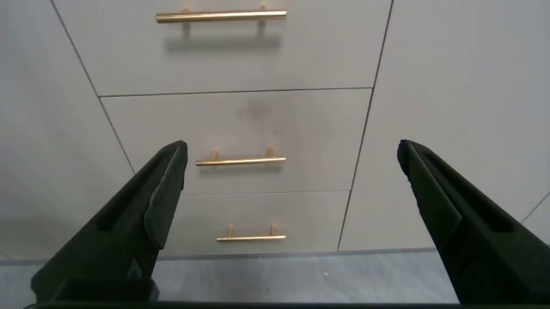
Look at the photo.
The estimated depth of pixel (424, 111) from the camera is 49 centimeters.
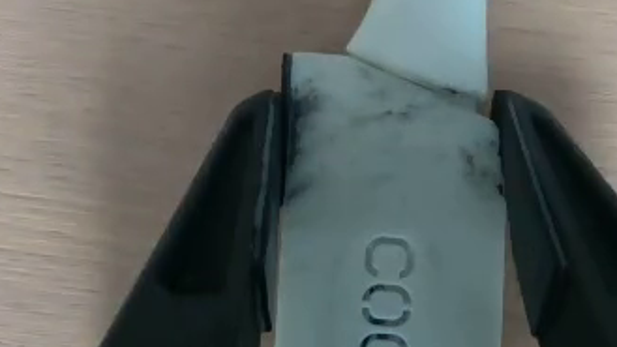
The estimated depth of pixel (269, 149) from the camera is 11 centimeters.
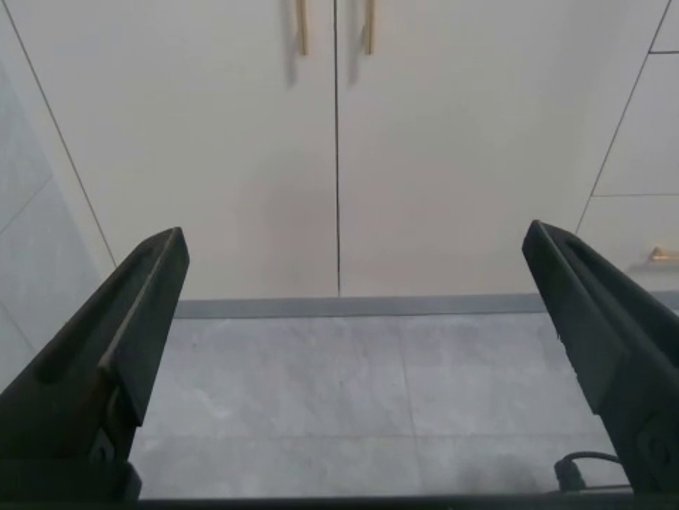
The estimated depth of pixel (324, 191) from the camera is 76 centimeters.
